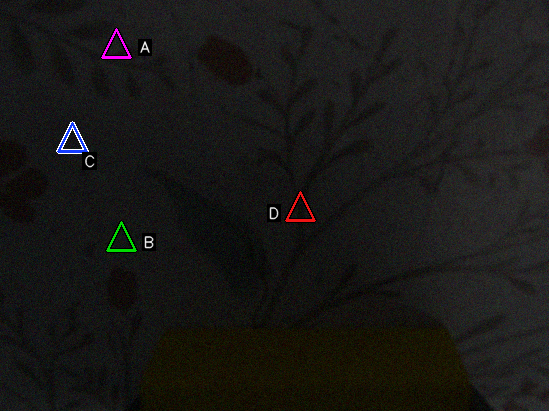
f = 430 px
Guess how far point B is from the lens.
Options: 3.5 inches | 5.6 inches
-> 3.5 inches
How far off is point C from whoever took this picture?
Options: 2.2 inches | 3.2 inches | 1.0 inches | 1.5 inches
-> 3.2 inches
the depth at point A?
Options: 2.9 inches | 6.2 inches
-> 2.9 inches
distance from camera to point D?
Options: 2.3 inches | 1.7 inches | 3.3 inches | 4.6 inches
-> 3.3 inches
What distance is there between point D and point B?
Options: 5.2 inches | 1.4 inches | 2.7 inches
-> 1.4 inches
